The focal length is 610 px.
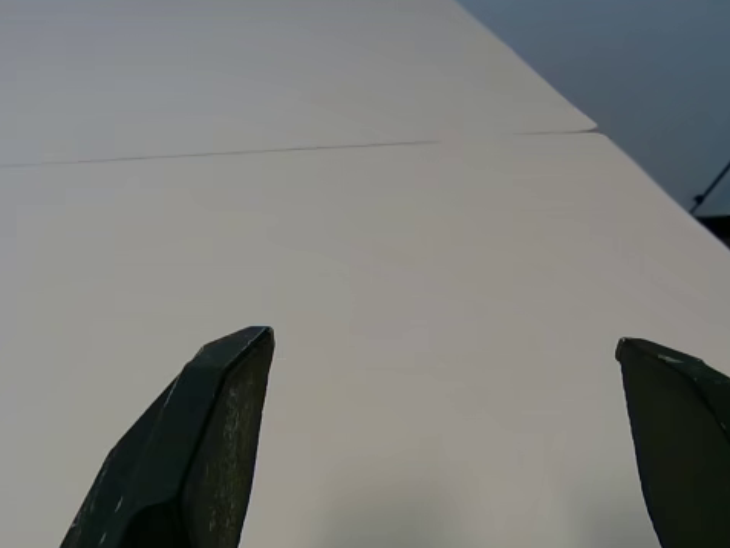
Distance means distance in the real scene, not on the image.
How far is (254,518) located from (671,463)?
0.433ft

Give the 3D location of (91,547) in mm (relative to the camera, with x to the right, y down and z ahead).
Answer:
(-29, 29, 64)

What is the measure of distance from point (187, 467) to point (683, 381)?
0.077 m

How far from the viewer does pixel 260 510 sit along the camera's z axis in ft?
0.615

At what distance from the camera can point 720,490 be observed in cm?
8.0

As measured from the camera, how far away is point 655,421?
0.333 ft

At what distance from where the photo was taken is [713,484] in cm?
8.2

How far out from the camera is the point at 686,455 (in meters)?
0.090

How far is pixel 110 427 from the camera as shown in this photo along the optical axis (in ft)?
0.711

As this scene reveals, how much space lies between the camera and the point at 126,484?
0.073 metres

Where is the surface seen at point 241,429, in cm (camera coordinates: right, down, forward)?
(-2.0, 2.5, 9.8)

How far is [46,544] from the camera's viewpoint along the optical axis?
18.0cm

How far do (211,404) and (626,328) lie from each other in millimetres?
215

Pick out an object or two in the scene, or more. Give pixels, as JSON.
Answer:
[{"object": "grey-blue wall", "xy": [655, 19]}]
